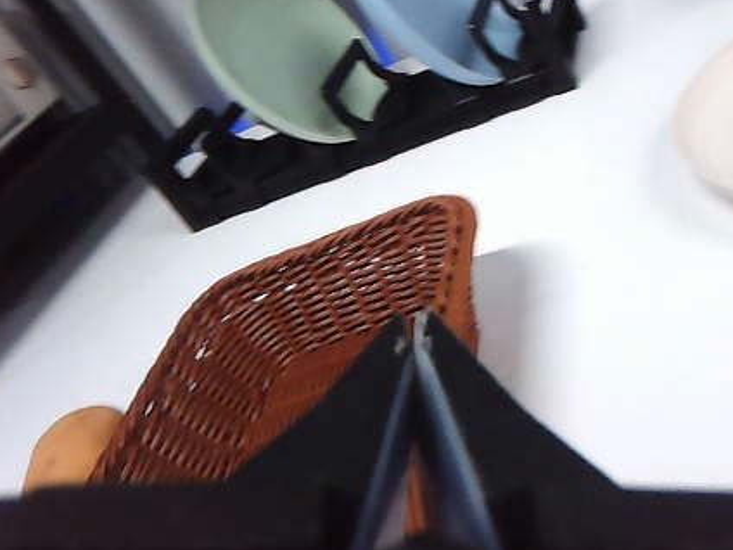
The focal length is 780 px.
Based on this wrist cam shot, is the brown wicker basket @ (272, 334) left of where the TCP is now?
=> Yes
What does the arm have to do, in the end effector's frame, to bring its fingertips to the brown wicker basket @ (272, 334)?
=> 84 mm left, then 179 mm down, then 286 mm forward
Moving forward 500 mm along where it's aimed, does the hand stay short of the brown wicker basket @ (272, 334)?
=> No
